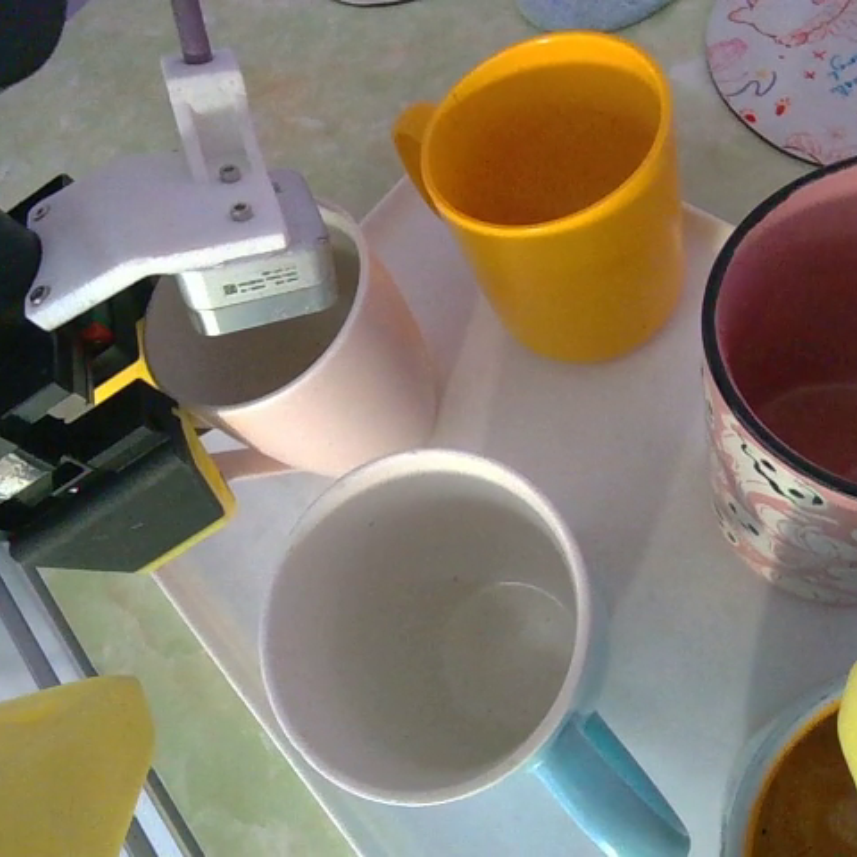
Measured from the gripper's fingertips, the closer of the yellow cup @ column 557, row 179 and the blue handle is the blue handle.
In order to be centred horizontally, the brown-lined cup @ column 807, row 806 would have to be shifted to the left.
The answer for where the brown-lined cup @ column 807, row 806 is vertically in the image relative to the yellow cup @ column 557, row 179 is down.
